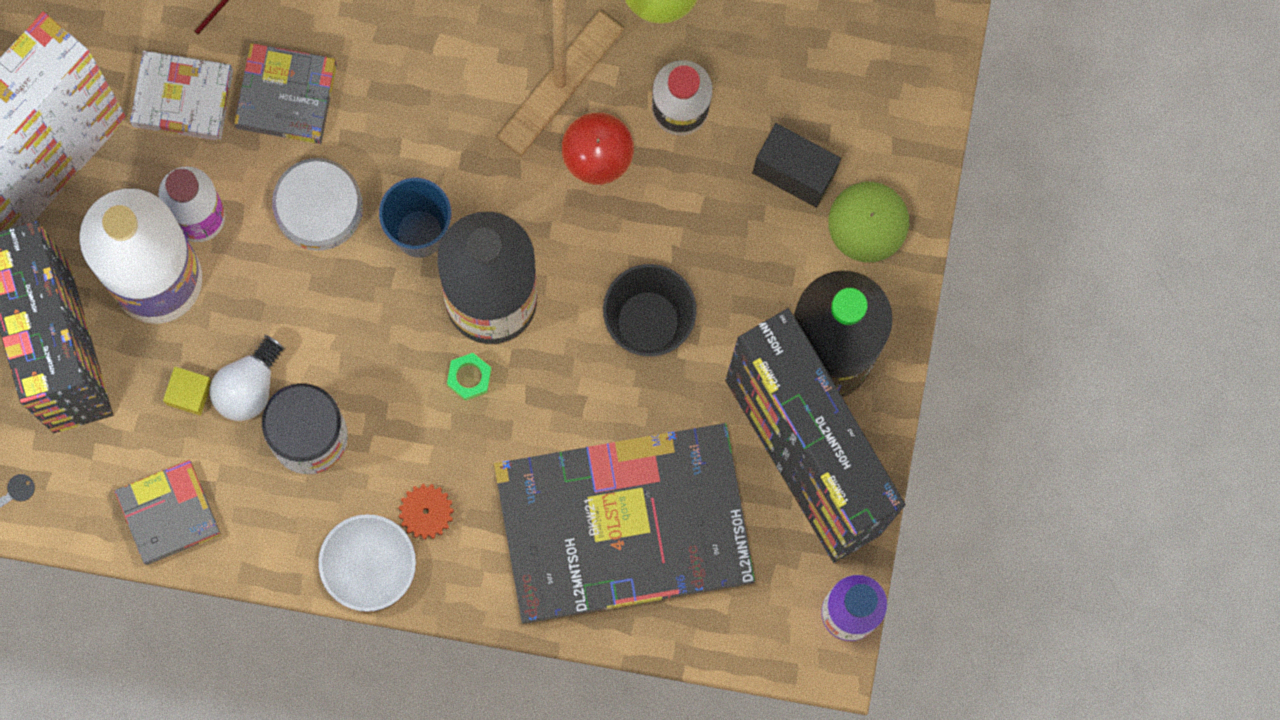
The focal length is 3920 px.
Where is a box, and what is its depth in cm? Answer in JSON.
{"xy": [181, 95], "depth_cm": 374.7}
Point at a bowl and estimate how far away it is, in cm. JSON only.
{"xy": [367, 562], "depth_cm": 371.2}
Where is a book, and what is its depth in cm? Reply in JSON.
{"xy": [624, 523], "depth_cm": 369.8}
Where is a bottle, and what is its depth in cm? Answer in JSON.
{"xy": [141, 255], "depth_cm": 348.5}
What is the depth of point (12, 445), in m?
3.725
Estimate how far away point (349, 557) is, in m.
3.712
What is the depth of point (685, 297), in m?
3.699
